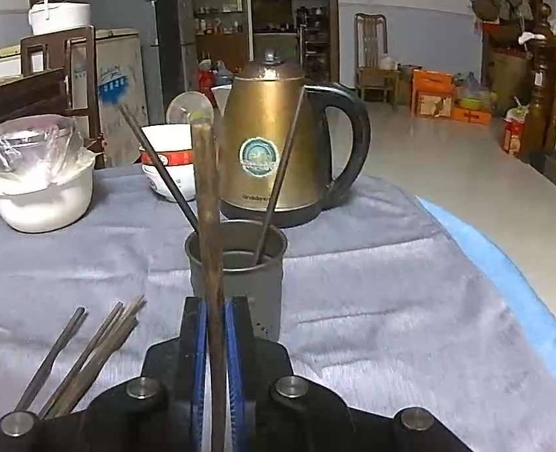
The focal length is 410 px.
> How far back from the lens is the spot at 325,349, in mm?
348
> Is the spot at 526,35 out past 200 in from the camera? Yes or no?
no
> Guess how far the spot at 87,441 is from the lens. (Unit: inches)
2.4
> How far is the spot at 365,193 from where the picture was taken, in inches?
25.9
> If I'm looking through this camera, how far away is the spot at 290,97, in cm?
49.9
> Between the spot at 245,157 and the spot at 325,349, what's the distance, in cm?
27.2
